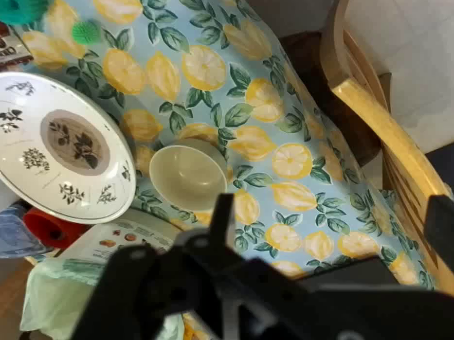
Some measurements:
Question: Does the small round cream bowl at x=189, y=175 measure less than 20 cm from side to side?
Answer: yes

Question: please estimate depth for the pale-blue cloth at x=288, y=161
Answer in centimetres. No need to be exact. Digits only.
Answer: 65

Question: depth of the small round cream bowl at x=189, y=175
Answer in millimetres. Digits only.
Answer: 706

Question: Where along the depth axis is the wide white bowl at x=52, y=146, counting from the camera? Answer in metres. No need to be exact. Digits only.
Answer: 0.76

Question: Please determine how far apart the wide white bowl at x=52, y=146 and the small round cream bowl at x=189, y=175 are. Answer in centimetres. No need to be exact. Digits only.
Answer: 31

